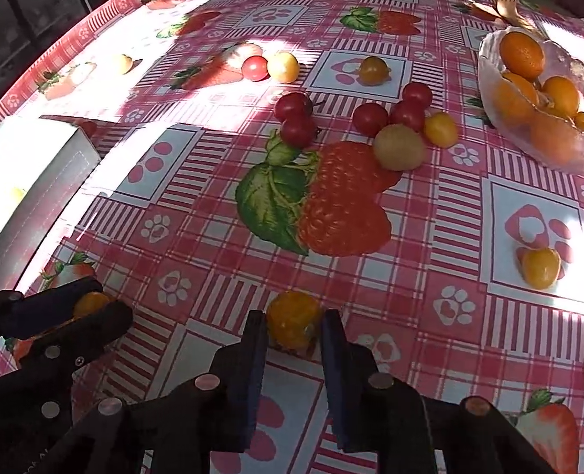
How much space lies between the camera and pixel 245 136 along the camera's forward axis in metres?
0.195

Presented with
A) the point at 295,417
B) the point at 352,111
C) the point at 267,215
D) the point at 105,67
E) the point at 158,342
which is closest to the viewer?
the point at 295,417

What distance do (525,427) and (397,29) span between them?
330mm

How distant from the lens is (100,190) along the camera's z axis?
7.56 inches

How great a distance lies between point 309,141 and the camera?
0.177 meters

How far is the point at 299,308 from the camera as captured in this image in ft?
0.380

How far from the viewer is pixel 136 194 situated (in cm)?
18.4

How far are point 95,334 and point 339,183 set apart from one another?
0.138m

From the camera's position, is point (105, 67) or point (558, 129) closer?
point (558, 129)

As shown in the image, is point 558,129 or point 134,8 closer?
point 558,129

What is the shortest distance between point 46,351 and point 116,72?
320mm

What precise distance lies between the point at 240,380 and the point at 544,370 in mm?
127

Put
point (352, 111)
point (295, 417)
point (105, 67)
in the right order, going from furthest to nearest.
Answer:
point (105, 67)
point (352, 111)
point (295, 417)

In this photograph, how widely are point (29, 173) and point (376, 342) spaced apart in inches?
12.11

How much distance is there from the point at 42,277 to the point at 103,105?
18.7 centimetres

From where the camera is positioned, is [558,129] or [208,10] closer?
[558,129]

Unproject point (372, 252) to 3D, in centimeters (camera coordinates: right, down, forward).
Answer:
(3.6, 0.7, 14.2)

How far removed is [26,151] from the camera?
0.792 ft

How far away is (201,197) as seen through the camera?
0.174m

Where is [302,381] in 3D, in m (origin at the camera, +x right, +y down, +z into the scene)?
(0.004, 0.057, 0.117)

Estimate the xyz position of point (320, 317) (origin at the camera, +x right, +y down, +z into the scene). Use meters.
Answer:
(0.011, 0.030, 0.117)

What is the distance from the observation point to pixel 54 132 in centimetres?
20.5

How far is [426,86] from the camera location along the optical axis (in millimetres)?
177
